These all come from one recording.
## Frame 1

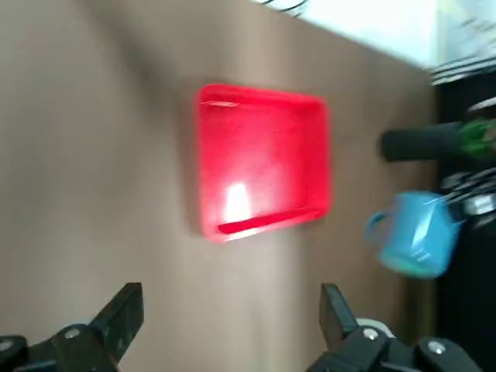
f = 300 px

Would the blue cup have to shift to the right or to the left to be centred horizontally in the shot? Left
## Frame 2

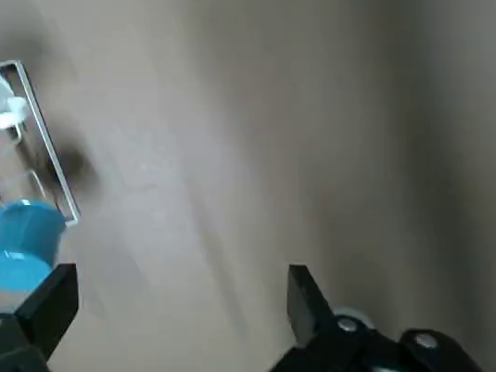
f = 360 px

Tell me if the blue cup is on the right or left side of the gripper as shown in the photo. Left
